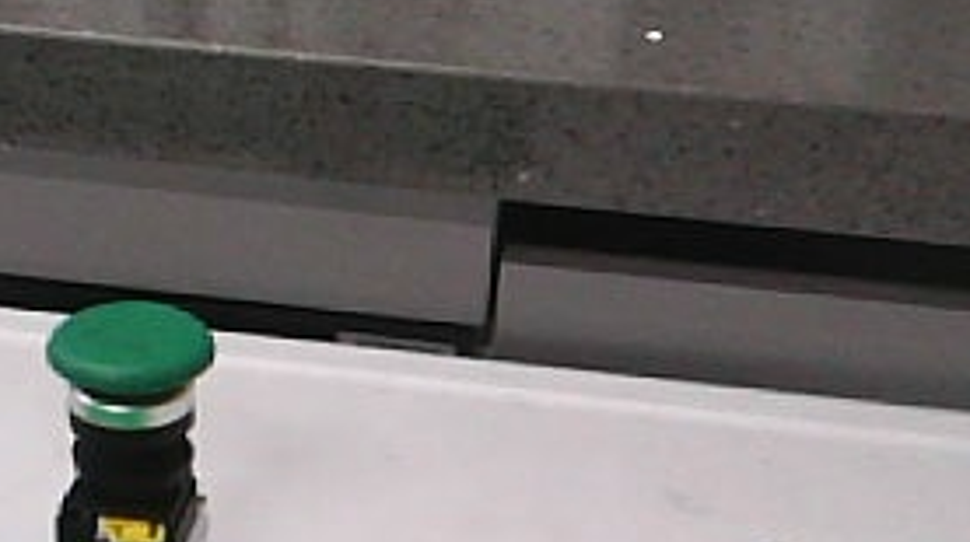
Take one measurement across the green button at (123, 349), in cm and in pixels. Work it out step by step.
Physical size ≈ 3.7 cm
Edges: (47, 349), (211, 349)
Size in pixels = 211 − 47 = 164 px
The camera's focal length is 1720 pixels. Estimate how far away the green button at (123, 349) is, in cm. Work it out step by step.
Depth = focal length × physical size / size in pixels = 1720 × 3.7 / 164 = 38.8 cm
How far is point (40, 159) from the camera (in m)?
0.549
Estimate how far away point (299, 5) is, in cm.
55.4
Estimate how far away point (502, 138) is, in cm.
50.7
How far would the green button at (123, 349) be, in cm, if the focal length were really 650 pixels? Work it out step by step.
Depth = focal length × physical size / size in pixels = 650 × 3.7 / 164 = 14.7 cm
